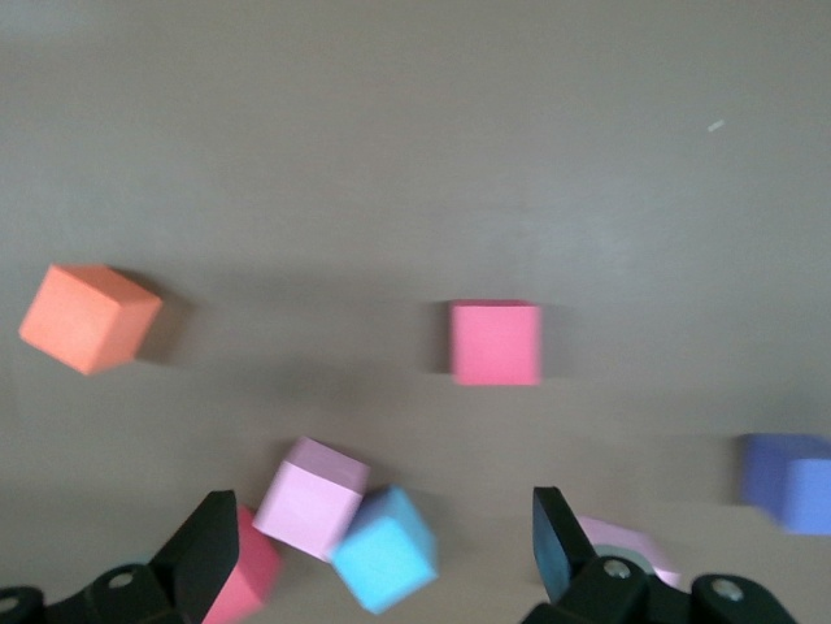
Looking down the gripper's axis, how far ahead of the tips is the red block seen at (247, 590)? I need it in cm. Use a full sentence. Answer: The red block seen at (247, 590) lies ahead of the gripper tips, along the gripper axis, by 21.7 cm.
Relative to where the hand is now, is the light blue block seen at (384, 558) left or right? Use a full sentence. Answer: With respect to the fingers, the light blue block seen at (384, 558) is located on the left.
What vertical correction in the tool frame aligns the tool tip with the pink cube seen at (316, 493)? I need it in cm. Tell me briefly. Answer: You'd move 10.5 cm down.
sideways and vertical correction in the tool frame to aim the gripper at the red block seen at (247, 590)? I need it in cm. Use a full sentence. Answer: It's 12.5 cm left and 18.8 cm down in the gripper's frame.
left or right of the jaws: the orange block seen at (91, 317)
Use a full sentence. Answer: Compared with the jaws, the orange block seen at (91, 317) is off to the left.
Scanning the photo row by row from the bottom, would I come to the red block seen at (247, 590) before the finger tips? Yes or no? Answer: Yes.
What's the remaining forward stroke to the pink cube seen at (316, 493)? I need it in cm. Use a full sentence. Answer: The axial distance from the jaws to the pink cube seen at (316, 493) is 21.6 cm.
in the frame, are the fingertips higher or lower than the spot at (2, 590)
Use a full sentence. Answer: The fingertips are higher in the frame.
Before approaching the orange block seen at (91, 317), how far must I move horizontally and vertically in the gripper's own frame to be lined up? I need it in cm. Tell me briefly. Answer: Shift 23.5 cm left and 3.2 cm up.
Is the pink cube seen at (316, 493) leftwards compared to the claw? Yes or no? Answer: Yes.
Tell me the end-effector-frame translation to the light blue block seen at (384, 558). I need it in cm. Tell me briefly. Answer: It's 1.4 cm left, 15.8 cm down and 21.2 cm forward.
